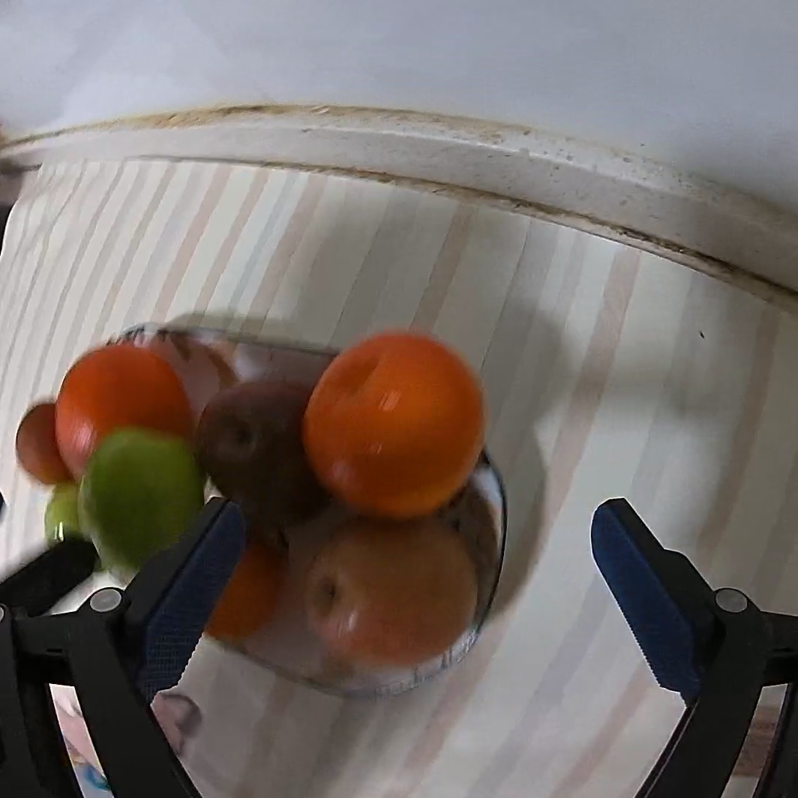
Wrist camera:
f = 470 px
**Question:** With the gripper opened to 14 cm, will the orange at (396, 415) fit between the fingers? (Y/N)
**Answer:** Y

**Question:** The orange at (396, 415) — depth? Reply in plain English.
**Answer:** About 14.2 cm from the camera.

